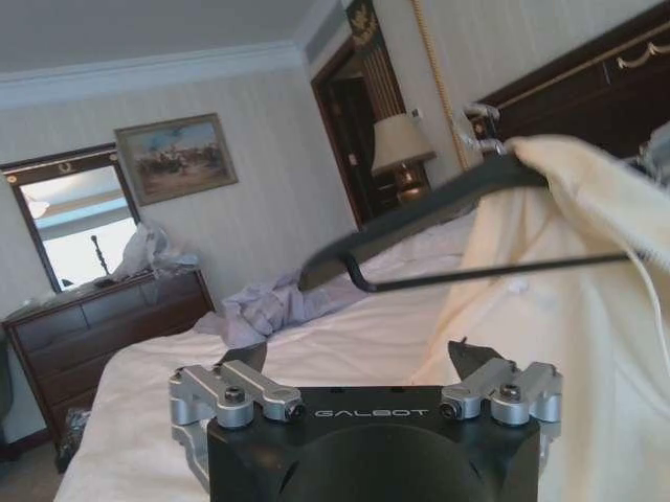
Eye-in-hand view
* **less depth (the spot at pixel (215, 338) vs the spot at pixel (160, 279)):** the spot at pixel (215, 338)
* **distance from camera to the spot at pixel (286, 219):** 3.65 metres
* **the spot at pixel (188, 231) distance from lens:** 3.29 metres
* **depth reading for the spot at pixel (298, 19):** 3.40 metres
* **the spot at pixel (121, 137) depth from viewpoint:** 3.11 metres
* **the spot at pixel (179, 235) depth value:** 3.26 metres
